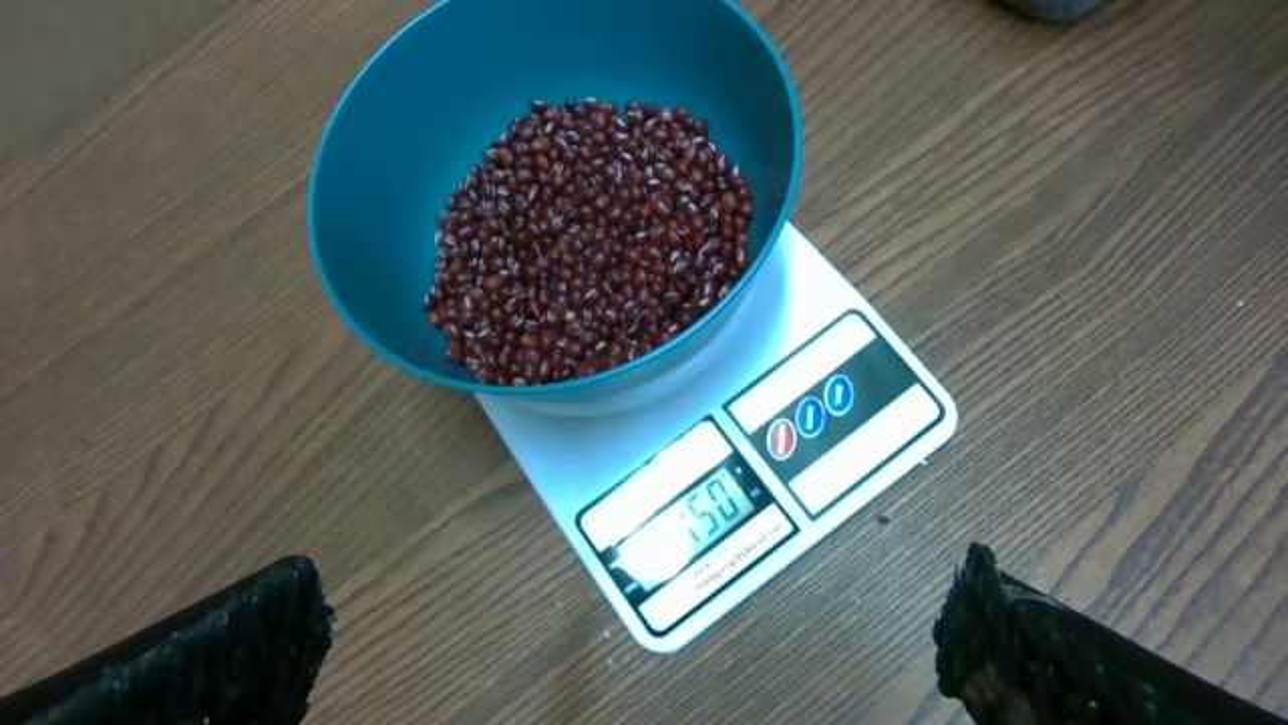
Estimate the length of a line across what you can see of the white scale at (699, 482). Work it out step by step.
Real size ≈ 15.1 cm
Edges: (564, 532), (880, 320)
Size in the image = √((880 − 564)² + (532 − 320)²) = 381 px
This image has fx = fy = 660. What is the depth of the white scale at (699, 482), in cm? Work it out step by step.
Distance from the camera = focal length × real size / size in the image = 660 × 15.1 / 381 = 26.2 cm
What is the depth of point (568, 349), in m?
0.24
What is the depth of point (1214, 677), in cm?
22.3
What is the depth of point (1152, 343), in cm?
26.2
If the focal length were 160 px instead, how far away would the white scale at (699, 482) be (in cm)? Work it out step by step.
Distance from the camera = focal length × real size / size in the image = 160 × 15.1 / 381 = 6.3 cm
